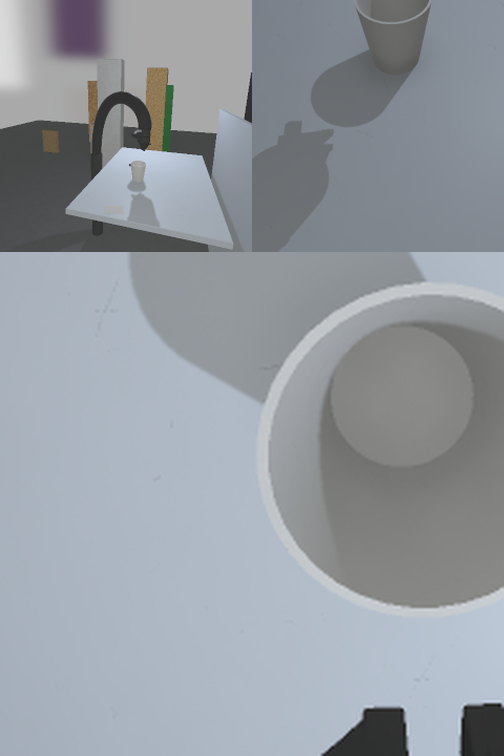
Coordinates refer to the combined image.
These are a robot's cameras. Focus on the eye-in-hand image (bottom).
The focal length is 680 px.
Operator: Is the cup at (427,451) farther from the camera than the surface at (422,549)?
Robot: Yes
Operator: Not the pixel distance, the real one: how far is the cup at (427,451) from the surface at (279,636)? Answer in mm.
Robot: 107
Operator: Please estimate how far the surface at (151,393) lies from the surface at (286,325). Answer in mm.
Robot: 62
Operator: Find the distance between the surface at (131,571) and the surface at (121,754). Answer in mm.
Robot: 108
Operator: How far away from the viewer does the surface at (151,393) sit? Answer in mm.
Robot: 277
Operator: what depth is the surface at (146,694) at
Answer in mm.
Robot: 324
